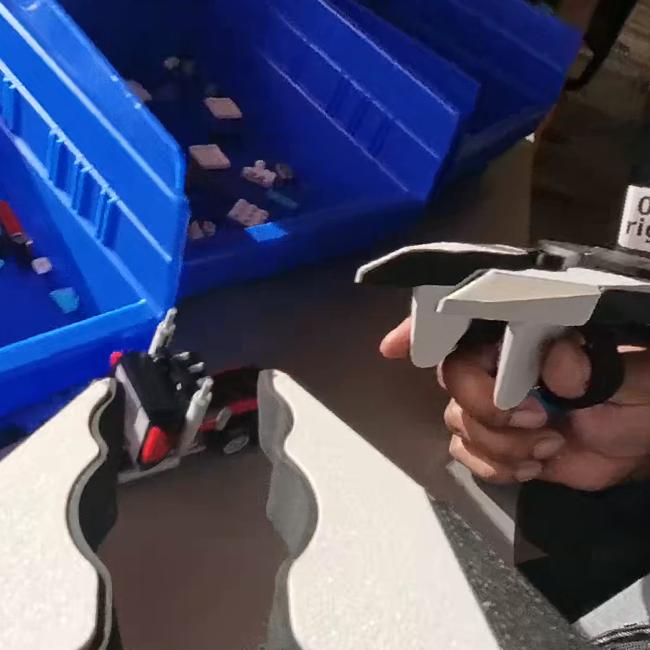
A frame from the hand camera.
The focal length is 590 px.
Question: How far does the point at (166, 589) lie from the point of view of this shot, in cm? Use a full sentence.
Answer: The distance from the camera to the point at (166, 589) is 23.2 centimeters.

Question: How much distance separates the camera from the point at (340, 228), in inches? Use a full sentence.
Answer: The point at (340, 228) is at a depth of 15.6 inches.

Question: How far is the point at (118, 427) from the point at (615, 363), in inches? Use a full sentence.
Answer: As the crow flies, the point at (118, 427) to the point at (615, 363) is 9.2 inches.

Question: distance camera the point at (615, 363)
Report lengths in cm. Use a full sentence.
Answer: The distance from the camera to the point at (615, 363) is 28.6 centimeters.

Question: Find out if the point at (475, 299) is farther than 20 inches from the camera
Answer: No

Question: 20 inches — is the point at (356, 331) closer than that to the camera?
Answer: Yes

